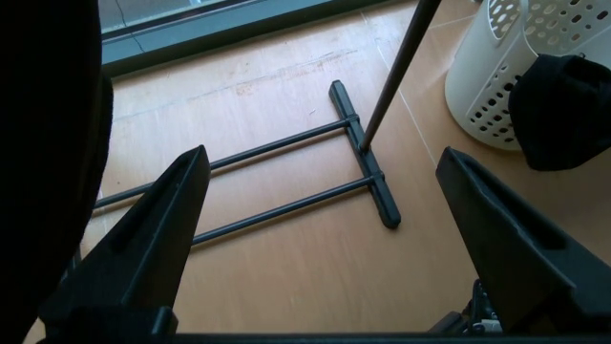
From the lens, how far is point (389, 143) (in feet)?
2.517

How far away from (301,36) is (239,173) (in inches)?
17.11

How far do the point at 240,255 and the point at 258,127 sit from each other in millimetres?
312

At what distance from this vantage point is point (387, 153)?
2.492 feet

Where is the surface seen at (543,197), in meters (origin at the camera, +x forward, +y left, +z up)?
(0.725, -0.561, -0.056)

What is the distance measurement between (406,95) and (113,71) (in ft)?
2.506

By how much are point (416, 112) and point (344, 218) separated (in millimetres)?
336

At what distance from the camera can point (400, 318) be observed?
63.4 cm

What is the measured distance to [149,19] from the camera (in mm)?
813

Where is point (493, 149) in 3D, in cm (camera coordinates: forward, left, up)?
(75.0, -45.7, 5.7)

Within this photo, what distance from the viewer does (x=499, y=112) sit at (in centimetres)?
62.2

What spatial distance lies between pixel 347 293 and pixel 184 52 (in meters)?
0.735

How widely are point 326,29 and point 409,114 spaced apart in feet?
1.134

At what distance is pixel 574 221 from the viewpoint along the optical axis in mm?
704

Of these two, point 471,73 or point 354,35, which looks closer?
point 471,73

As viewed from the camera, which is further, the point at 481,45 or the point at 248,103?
the point at 248,103

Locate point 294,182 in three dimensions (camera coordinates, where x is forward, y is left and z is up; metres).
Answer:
(0.743, 0.021, -0.021)

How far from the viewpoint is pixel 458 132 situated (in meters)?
0.765

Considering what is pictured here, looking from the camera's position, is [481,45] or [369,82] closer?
[481,45]

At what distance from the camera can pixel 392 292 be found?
2.145 feet

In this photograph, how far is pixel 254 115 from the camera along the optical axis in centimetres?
80.0
